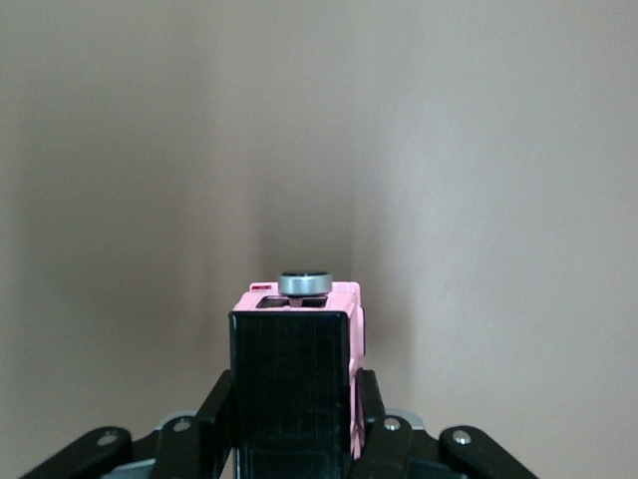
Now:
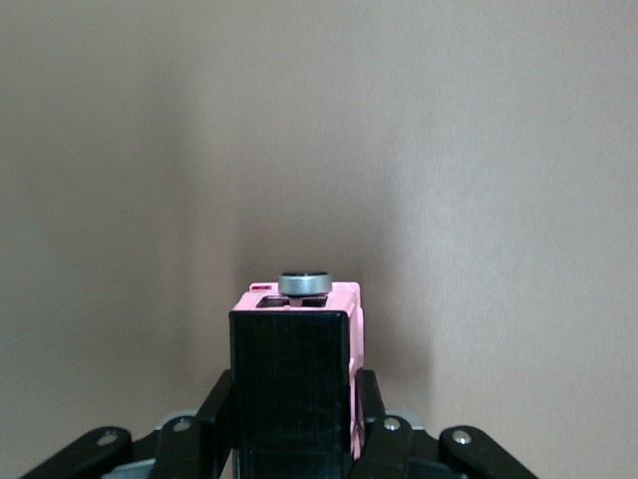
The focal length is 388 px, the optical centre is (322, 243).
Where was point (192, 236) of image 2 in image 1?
[160, 282]
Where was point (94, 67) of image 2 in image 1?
[78, 138]
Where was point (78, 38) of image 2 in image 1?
[64, 113]
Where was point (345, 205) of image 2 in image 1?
[285, 258]
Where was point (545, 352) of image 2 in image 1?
[450, 383]
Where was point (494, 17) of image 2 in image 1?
[409, 103]
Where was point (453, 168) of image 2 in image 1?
[374, 229]
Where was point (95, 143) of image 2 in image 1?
[79, 202]
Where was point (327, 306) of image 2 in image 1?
moved
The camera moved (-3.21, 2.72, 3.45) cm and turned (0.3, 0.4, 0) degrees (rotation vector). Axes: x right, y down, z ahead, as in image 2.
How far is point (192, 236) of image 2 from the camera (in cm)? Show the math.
In image 1: (160, 282)
Lens distortion: small
With the camera's turn undone = (160, 282) rotated by (-0.3, -0.4, 0) degrees = (157, 284)
Parallax in y = 284 - 236 = 48 px
Pixels from centre = 284 - 243 = 41 px
Depth = (focal length * move down - pixels from centre * move ahead) / parallax = (388 * 2.72 - 41 * 3.45) / 48 = (1055.36 - 141.45) / 48 = 913.91 / 48 = 19.0 cm
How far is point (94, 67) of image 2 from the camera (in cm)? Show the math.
In image 1: (78, 138)
Lens distortion: small
With the camera's turn undone = (78, 138) rotated by (-0.3, -0.4, 0) degrees = (75, 140)
Parallax in y = 140 - 67 = 73 px
Pixels from centre = 140 - 243 = -103 px
Depth = (focal length * move down - pixels from centre * move ahead) / parallax = (388 * 2.72 - (-103) * 3.45) / 73 = (1055.36 - (-355.35)) / 73 = 1410.71 / 73 = 19.3 cm
